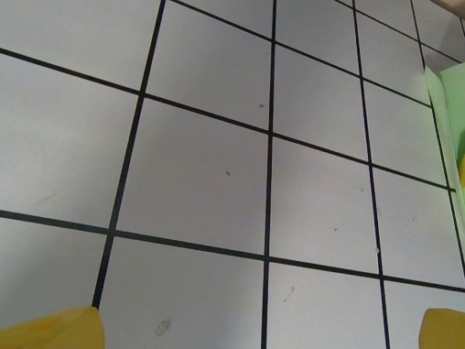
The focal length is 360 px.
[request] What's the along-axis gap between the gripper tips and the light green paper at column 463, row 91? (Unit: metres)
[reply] 0.311 m
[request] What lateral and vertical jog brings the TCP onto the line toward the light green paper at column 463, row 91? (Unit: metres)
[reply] right by 0.211 m; up by 0.003 m
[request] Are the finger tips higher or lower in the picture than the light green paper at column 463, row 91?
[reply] lower
